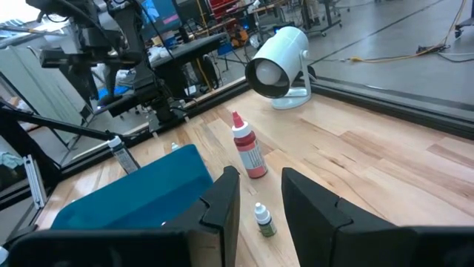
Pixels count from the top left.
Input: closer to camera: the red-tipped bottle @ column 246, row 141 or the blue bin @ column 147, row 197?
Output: The red-tipped bottle is nearer.
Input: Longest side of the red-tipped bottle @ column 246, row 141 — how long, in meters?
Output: around 0.118 m
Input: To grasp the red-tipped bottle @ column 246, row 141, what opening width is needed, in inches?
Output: About 1.3 in, judging by the image.
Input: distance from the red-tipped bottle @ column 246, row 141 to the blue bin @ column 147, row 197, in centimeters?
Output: Straight line: 22.6 cm.
